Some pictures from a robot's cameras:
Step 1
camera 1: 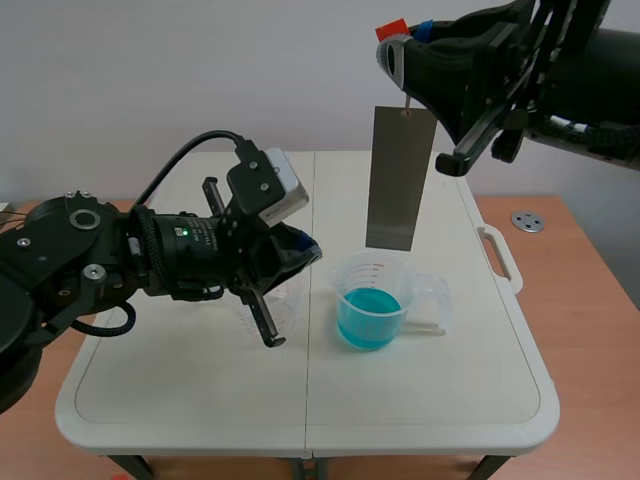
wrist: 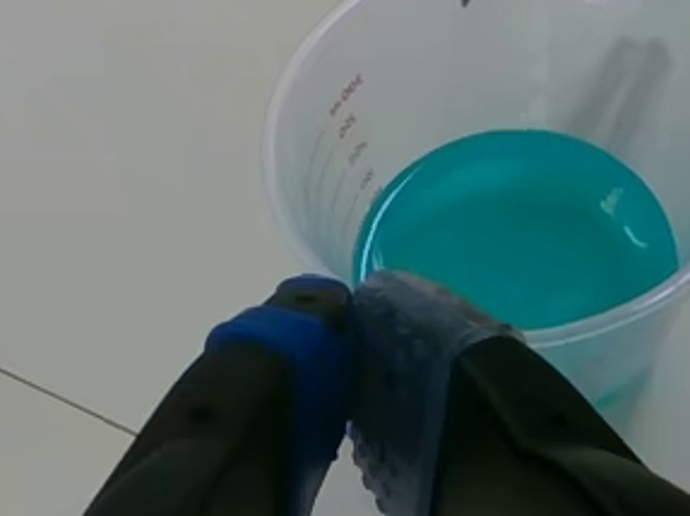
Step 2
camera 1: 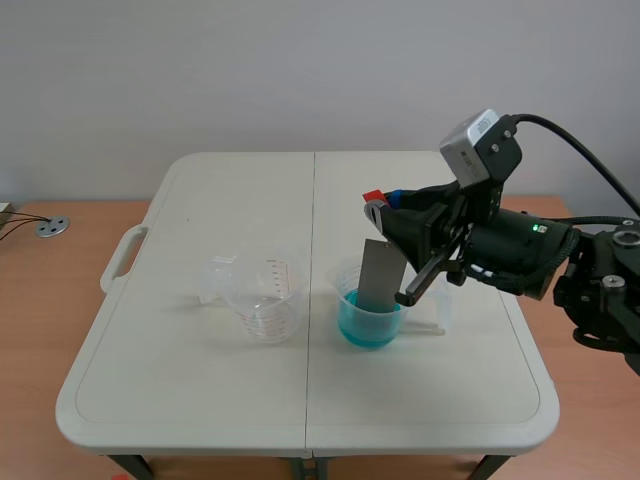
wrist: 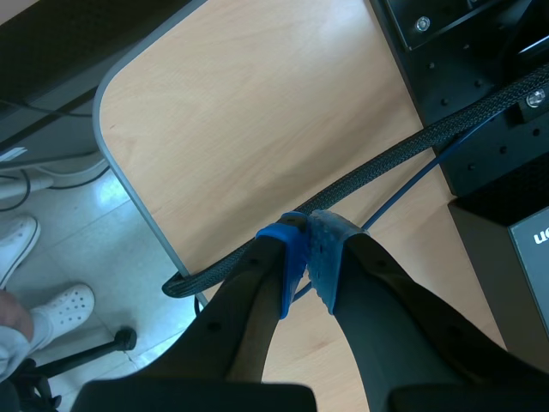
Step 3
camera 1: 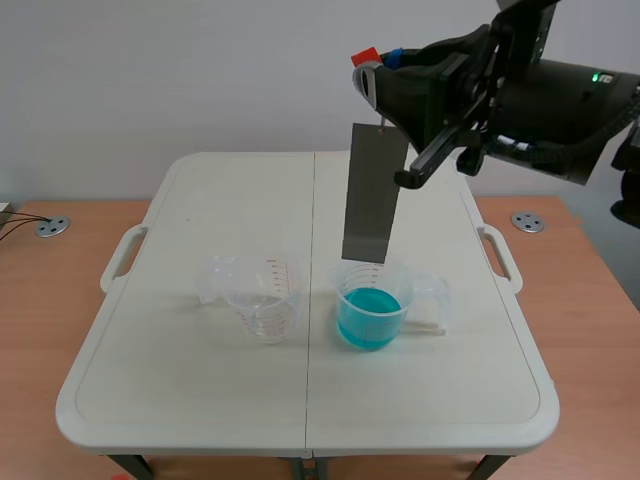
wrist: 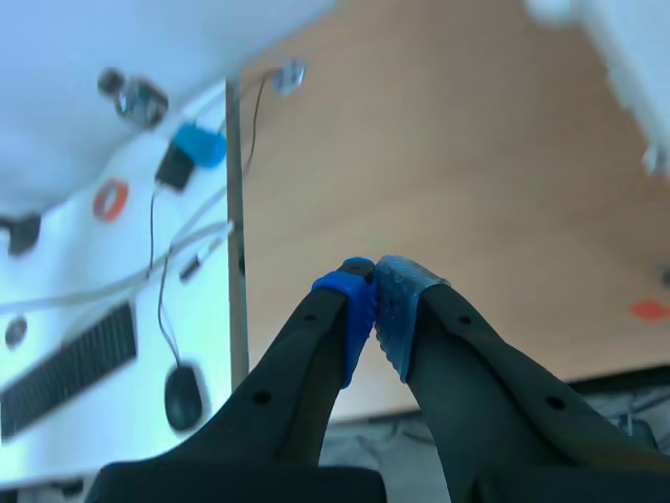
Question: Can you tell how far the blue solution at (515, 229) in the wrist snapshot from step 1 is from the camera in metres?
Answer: approx. 0.255 m

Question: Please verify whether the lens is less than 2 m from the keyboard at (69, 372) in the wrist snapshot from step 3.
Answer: yes

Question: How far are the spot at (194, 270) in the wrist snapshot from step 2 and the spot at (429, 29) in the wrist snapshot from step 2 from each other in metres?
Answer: approx. 0.270 m

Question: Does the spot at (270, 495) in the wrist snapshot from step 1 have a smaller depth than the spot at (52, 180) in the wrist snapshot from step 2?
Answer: yes

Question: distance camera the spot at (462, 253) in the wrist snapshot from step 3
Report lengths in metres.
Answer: approx. 0.499 m

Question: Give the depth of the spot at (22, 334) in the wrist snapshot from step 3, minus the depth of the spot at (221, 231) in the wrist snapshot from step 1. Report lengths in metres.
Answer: 0.654 m

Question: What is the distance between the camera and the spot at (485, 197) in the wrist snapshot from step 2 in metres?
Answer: approx. 0.273 m

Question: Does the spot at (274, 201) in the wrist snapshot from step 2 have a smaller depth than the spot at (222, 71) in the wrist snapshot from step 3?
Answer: yes

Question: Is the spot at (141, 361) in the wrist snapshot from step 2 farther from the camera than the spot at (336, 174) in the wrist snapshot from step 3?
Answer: yes

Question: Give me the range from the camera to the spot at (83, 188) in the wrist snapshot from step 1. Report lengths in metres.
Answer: approx. 0.309 m

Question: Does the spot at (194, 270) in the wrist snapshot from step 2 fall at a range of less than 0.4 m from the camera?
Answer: yes

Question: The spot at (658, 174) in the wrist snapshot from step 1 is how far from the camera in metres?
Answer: approx. 0.255 m

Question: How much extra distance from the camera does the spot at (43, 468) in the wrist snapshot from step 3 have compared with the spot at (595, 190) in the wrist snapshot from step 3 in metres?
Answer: approx. 0.310 m

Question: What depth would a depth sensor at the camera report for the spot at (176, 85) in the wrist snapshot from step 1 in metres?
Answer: approx. 0.319 m

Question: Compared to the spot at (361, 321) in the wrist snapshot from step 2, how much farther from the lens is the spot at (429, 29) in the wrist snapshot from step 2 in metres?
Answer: approx. 0.158 m

